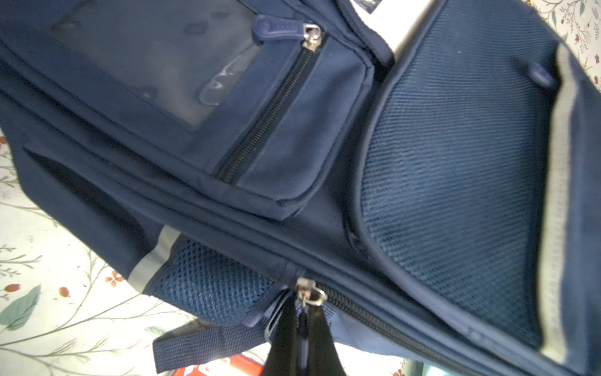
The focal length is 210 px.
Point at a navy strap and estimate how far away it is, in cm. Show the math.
Pixel: (192, 349)
Edge pixels: (208, 329), (214, 359)
Apparent size = sqrt((214 - 208)**2 + (359 - 329)**2) = 31 px
Actual size ~ 2.6 cm
Depth = focal length * actual size / apparent size = 210 * 2.6 / 31 = 17.6 cm
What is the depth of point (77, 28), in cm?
10.2
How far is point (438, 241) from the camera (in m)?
0.09
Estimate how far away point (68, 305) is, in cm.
16.4
